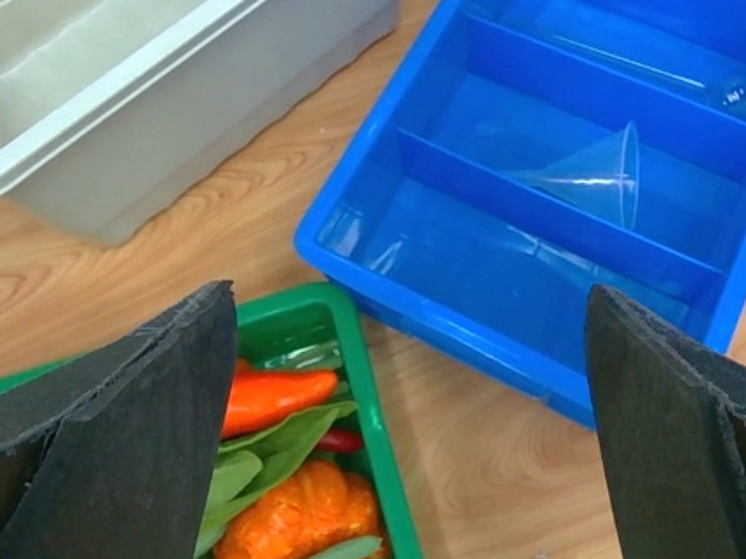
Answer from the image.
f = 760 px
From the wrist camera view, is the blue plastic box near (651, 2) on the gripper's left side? No
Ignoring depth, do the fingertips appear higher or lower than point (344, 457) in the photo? Higher
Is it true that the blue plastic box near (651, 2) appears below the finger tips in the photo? No
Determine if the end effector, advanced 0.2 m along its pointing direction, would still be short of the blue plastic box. Yes
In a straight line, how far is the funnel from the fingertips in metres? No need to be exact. About 0.28 m
